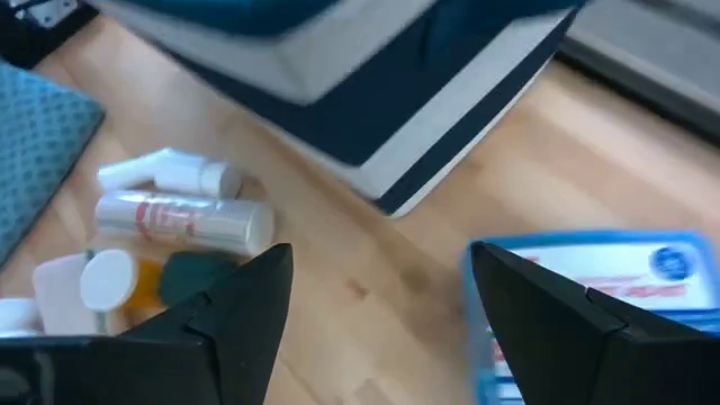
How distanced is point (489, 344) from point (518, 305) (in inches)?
6.56

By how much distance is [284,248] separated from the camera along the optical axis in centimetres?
10.3

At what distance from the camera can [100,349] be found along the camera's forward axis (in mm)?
35

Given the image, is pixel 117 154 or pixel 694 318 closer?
pixel 694 318

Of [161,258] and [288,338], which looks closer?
[288,338]

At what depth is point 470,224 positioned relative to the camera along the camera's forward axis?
0.991 ft

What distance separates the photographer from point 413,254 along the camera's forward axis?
30.3cm

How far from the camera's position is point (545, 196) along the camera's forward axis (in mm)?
299

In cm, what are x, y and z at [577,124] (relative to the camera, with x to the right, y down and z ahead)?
(18.9, -6.6, 31.4)

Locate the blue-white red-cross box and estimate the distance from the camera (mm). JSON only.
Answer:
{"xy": [630, 268], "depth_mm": 232}

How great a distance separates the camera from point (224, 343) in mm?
60

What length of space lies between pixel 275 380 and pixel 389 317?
0.104 meters

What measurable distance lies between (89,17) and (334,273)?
1.616ft

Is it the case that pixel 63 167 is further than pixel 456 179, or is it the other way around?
pixel 63 167

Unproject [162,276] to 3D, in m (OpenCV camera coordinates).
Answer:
(-0.156, 0.060, 0.290)

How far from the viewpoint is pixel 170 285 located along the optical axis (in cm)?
28.5

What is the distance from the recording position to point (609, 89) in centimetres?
31.9

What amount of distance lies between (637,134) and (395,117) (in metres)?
0.260
